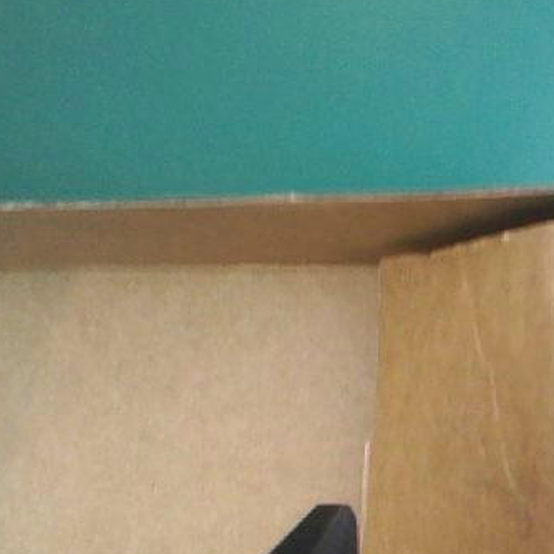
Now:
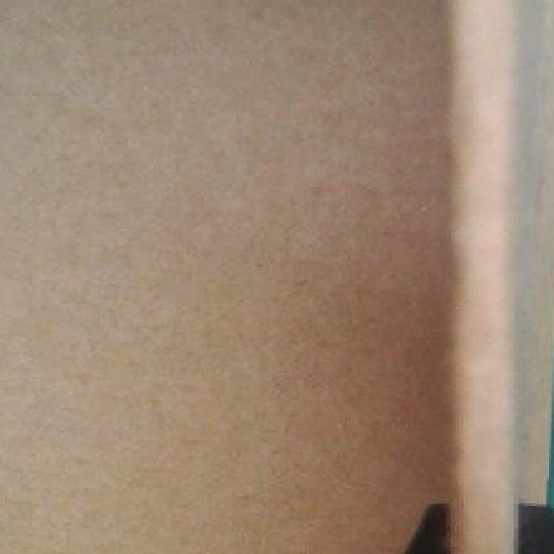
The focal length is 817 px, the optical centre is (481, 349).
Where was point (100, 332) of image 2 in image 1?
[354, 494]
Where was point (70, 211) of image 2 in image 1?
[341, 420]
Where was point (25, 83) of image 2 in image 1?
[321, 348]
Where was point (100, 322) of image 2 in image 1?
[354, 487]
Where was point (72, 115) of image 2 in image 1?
[347, 364]
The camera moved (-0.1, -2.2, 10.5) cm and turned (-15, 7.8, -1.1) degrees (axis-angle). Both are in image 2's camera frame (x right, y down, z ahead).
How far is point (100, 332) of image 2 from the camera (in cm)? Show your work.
Same point in image 1: (354, 494)
Lens distortion: small
Without the rotation = (354, 494) rotated by (15, -7.8, 1.1) degrees = (238, 276)
Parallax in x = 238 - 100 = 138 px
Pixels from centre = 238 - 481 = -243 px
Depth = (focal length * move right - pixels from centre * move ahead) / parallax = (817 * (-0.1) - (-243) * 10.5) / 138 = (-81.7 - (-2551.5)) / 138 = 2469.8 / 138 = 17.9 cm
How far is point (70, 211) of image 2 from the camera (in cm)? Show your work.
Same point in image 1: (341, 420)
Lens distortion: small
Without the rotation = (341, 420) rotated by (15, -7.8, 1.1) degrees = (221, 199)
Parallax in x = 221 - 70 = 151 px
Pixels from centre = 221 - 481 = -260 px
Depth = (focal length * move right - pixels from centre * move ahead) / parallax = (817 * (-0.1) - (-260) * 10.5) / 151 = (-81.7 - (-2730)) / 151 = 2648.3 / 151 = 17.5 cm
